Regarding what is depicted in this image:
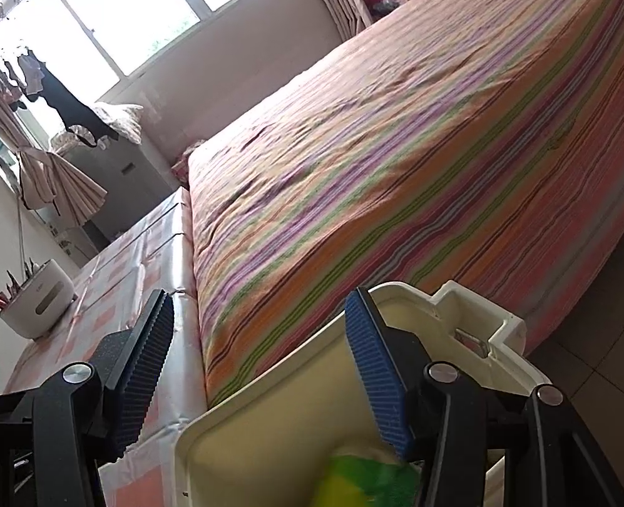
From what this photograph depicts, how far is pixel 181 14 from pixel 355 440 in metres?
2.935

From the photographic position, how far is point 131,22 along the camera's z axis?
2203 millimetres

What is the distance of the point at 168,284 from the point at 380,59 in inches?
28.20

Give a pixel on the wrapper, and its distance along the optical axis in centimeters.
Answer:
[355, 502], 25.5 centimeters

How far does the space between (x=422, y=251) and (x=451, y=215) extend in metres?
0.051

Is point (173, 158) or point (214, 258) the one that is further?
point (173, 158)

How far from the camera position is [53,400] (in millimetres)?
60

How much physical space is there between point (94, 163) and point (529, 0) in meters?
2.188

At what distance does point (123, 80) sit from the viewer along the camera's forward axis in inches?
91.28

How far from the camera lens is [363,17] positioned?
2376 mm

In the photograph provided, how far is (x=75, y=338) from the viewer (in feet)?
2.012

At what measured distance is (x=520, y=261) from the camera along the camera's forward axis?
16.66 inches

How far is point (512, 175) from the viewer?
40.3cm

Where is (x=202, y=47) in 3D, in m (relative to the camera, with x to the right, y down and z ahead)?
(-0.766, -1.486, 2.417)

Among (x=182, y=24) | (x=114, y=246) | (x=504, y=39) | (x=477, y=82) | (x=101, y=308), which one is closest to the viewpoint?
(x=477, y=82)

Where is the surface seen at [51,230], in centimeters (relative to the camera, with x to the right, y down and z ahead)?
(-131.0, -8.2, 162.5)

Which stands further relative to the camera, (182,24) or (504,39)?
(182,24)

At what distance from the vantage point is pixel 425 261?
1.280ft
